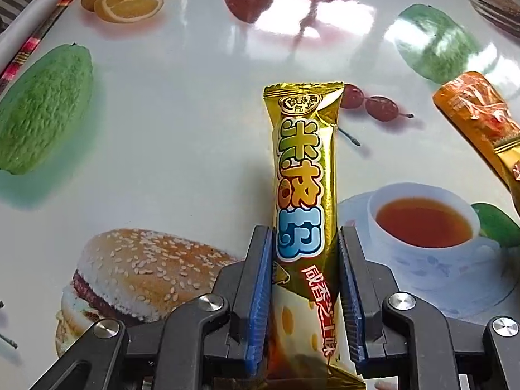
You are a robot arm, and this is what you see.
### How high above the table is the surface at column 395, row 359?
6.8 cm

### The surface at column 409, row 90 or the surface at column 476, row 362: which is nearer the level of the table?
the surface at column 409, row 90

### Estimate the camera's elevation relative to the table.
14.2 cm

